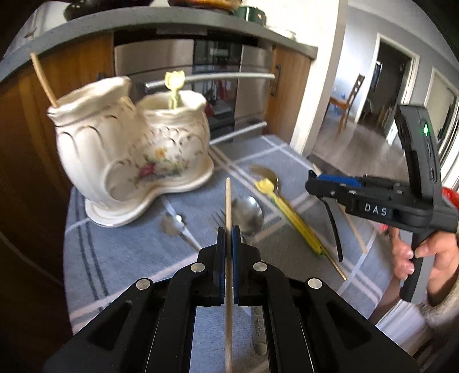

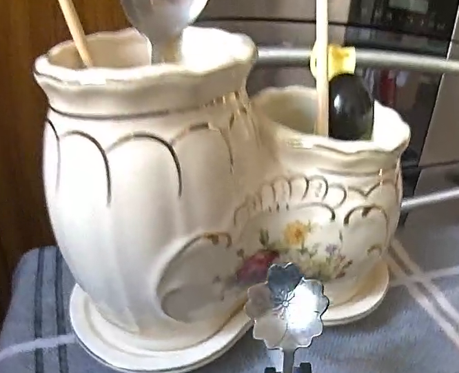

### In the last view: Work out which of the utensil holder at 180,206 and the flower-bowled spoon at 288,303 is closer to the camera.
The flower-bowled spoon.

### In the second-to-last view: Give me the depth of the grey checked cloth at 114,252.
157 millimeters.

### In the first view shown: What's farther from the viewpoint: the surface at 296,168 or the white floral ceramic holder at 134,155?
The surface at 296,168.

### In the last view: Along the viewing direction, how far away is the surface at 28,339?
217 millimeters.

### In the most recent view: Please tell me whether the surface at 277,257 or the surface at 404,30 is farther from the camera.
The surface at 404,30.

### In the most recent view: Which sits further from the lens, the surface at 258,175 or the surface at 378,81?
The surface at 378,81.

